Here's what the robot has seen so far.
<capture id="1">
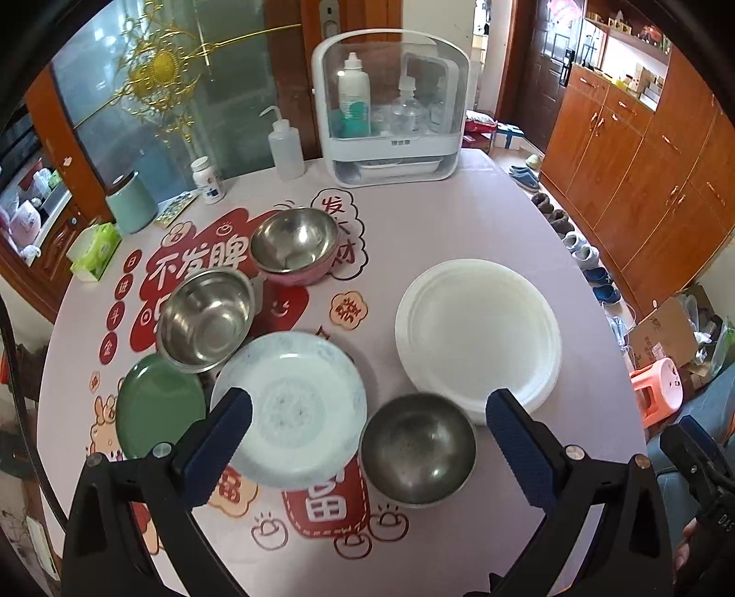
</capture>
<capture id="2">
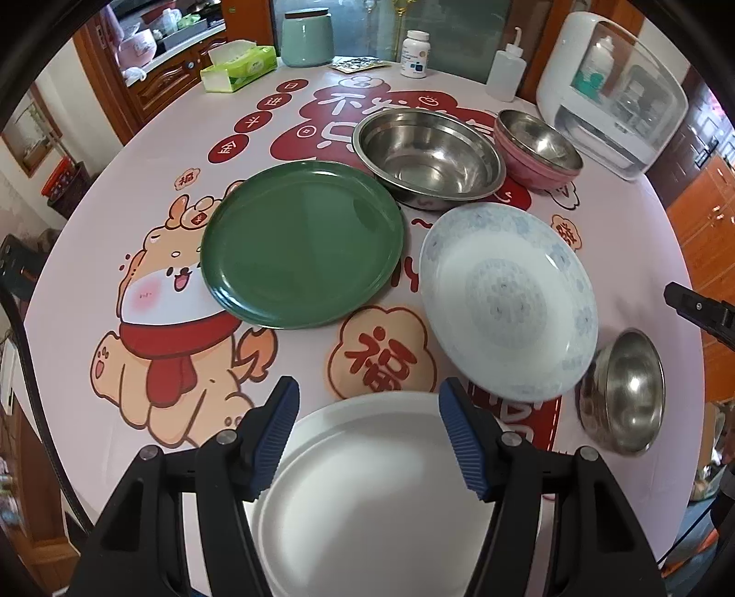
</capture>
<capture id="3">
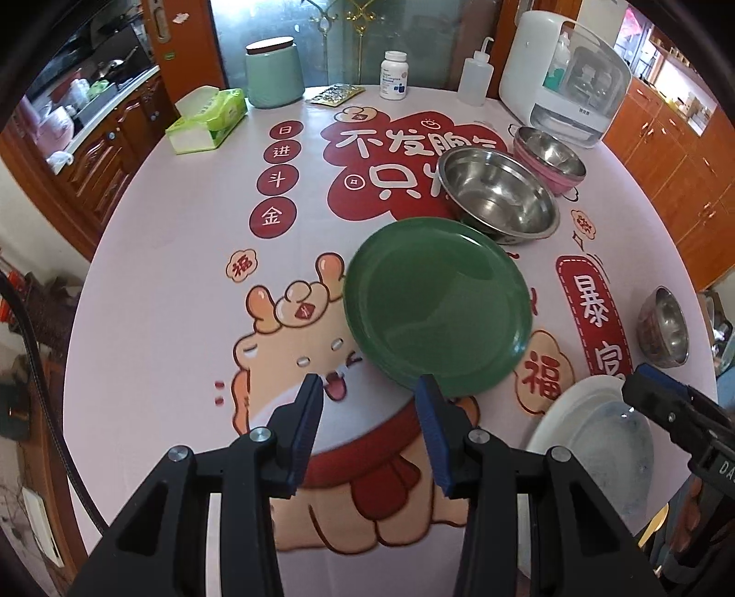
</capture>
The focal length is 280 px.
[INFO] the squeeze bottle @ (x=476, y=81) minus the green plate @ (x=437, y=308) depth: 147 millimeters.
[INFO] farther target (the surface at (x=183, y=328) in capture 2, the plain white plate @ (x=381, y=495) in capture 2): The surface at (x=183, y=328) in capture 2.
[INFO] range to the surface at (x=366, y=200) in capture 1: 485 millimeters.
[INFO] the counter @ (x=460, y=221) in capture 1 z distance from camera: 454 millimeters.
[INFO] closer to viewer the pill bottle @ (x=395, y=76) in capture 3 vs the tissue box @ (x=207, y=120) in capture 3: The tissue box.
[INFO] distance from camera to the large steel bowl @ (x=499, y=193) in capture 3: 313 millimeters.
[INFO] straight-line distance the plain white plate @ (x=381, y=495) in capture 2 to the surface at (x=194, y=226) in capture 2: 304 millimeters.
